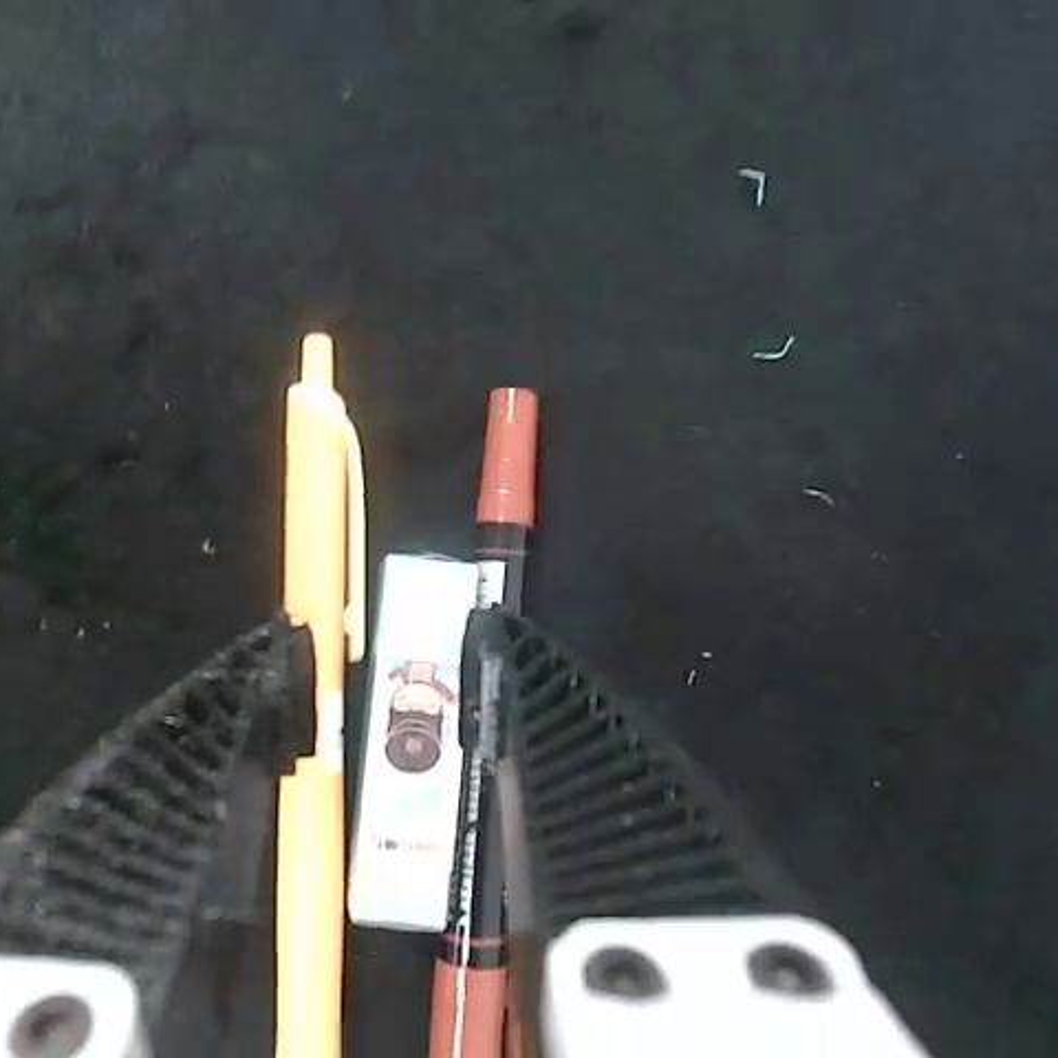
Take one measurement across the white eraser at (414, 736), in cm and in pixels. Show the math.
Actual size: about 6.1 cm
Edge pixels: (395, 929), (432, 558)
Apparent size = sqrt((432 - 395)^2 + (929 - 558)^2) = 373 px
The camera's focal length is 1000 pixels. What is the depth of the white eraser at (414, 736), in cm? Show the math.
Distance = focal length * actual size / apparent size = 1000 * 6.1 / 373 = 16.4 cm
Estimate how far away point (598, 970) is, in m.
0.077
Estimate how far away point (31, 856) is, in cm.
9.0
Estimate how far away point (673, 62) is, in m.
0.202
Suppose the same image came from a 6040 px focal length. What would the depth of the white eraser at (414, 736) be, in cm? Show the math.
Distance = focal length * actual size / apparent size = 6040 * 6.1 / 373 = 98.8 cm
